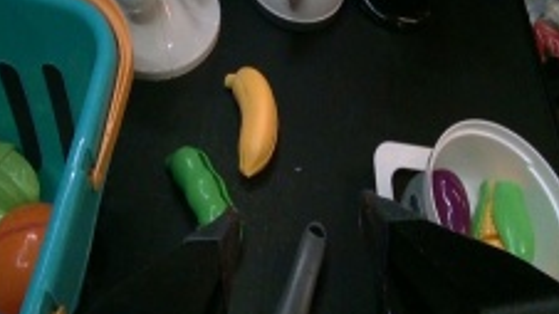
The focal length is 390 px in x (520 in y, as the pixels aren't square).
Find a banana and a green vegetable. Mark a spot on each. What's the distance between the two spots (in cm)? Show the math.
Banana: pixel (253, 117), depth ≈ 31.7 cm
Green vegetable: pixel (204, 183), depth ≈ 28.4 cm
Offset in the image plane ≈ 5.1 cm
Depth offset = 31.7 - 28.4 = 3.3 cm
Straight-line distance = √(offset in the image plane² + depth offset²) = √(5.1² + 3.3²) = 6.1 cm
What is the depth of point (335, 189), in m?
0.335
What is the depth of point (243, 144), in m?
0.311
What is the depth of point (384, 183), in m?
0.333
